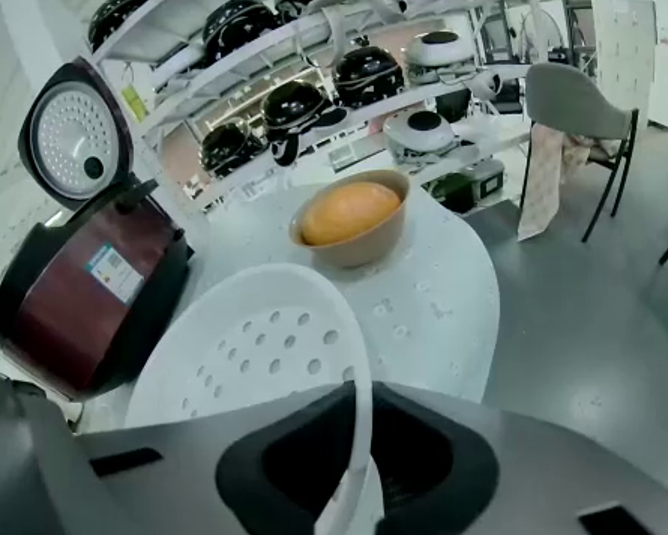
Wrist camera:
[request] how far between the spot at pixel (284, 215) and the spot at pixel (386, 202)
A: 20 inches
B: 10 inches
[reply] B
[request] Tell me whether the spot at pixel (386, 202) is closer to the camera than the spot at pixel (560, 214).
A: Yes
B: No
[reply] A
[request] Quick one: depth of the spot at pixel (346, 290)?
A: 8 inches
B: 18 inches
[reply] A
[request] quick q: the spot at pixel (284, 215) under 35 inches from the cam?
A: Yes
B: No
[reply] A
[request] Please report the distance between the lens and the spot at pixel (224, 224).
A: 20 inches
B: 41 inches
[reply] A
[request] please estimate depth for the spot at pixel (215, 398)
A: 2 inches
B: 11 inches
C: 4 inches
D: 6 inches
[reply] D
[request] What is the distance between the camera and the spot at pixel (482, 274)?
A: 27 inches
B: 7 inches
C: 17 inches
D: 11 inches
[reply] B
